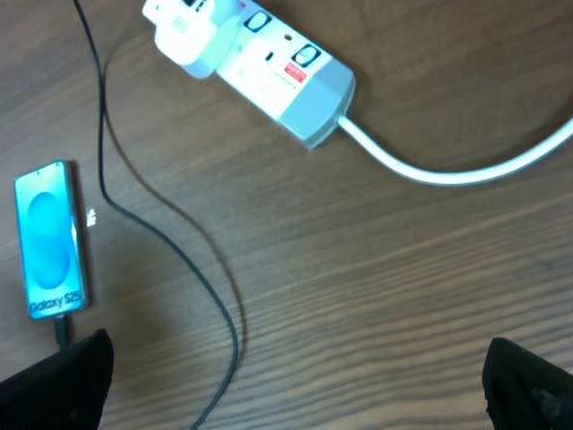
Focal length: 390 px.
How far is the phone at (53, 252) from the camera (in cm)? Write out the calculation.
True size ≈ 14.3 cm
Edge pixels: (44, 168), (60, 315)
Size in the image = sqrt((60 - 44)^2 + (315 - 168)^2) = 148 px
Depth = focal length * true size / size in the image = 390 * 14.3 / 148 = 37.7 cm
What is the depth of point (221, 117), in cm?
33.7
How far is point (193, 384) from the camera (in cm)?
31.7
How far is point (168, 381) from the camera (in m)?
0.323
